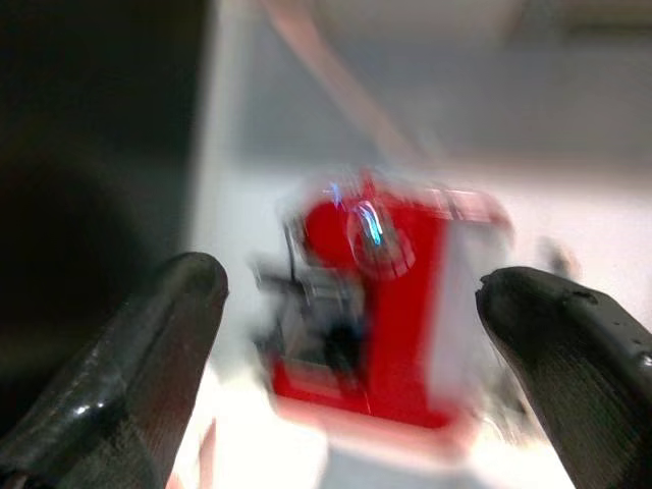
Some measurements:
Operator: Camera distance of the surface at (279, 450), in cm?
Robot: 40 cm
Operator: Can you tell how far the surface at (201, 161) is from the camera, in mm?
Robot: 773 mm
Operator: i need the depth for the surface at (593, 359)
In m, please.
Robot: 0.07 m
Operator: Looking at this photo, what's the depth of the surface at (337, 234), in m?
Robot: 0.47 m
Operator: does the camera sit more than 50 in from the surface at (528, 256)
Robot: no
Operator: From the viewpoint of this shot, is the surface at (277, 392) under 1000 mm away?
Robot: yes
